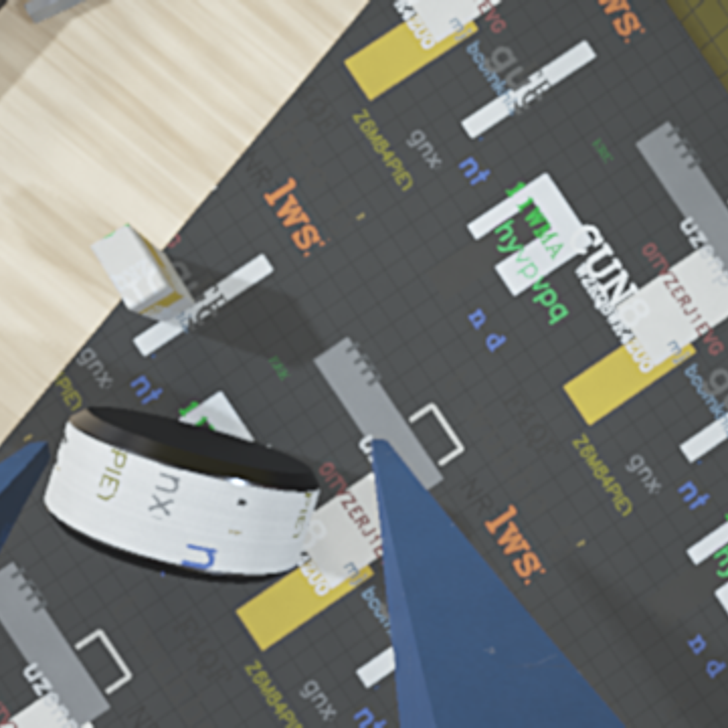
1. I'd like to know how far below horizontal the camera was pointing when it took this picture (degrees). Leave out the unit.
86
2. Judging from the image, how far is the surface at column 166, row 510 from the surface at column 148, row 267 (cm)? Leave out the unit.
7.9
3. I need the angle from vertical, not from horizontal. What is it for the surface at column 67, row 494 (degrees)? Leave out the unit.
46
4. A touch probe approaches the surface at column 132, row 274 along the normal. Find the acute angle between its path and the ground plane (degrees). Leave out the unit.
90
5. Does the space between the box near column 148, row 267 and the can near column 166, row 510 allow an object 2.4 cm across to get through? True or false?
true
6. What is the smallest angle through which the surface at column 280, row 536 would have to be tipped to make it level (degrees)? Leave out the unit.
55
